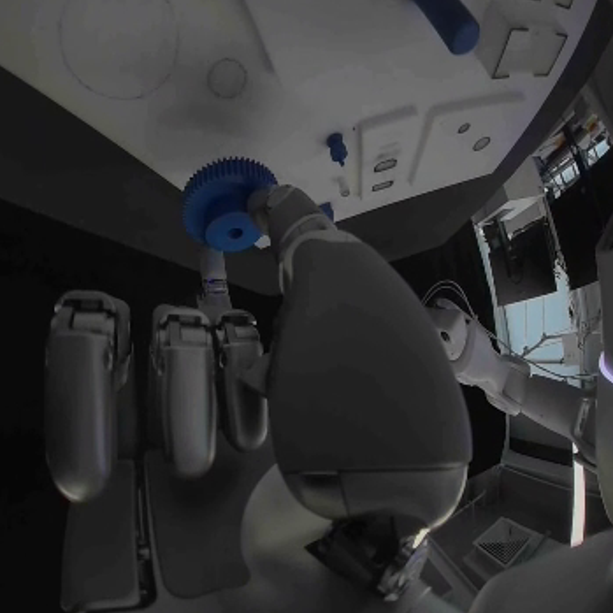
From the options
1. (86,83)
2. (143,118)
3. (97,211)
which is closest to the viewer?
(86,83)

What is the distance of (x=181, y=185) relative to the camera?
0.17 m

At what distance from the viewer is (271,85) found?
0.385 feet

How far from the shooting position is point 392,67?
0.396 feet

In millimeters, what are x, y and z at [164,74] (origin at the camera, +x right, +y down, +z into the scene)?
(-73, -101, 86)

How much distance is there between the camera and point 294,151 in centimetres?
18.1

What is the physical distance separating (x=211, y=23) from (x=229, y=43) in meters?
0.01

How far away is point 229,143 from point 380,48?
0.378 ft

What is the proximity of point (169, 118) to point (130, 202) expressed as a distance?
0.10 metres

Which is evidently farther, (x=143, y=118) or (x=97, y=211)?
(x=97, y=211)

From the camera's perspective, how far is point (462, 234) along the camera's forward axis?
131.8 cm

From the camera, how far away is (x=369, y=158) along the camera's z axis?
0.663 feet

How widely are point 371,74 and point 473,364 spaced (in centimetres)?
49.8

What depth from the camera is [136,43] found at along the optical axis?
63mm

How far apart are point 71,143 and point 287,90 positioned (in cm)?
15.3

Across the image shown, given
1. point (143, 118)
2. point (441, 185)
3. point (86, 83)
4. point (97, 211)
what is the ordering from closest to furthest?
point (86, 83)
point (143, 118)
point (97, 211)
point (441, 185)

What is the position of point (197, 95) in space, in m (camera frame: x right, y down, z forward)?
(-0.061, -0.101, 0.107)

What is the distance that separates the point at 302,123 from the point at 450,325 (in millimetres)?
401

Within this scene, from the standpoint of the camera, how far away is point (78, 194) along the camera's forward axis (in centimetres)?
13.0

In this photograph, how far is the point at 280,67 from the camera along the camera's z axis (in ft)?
0.33

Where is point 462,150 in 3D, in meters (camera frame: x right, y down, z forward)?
(0.181, -0.133, 0.213)

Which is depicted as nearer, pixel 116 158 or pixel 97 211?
pixel 116 158
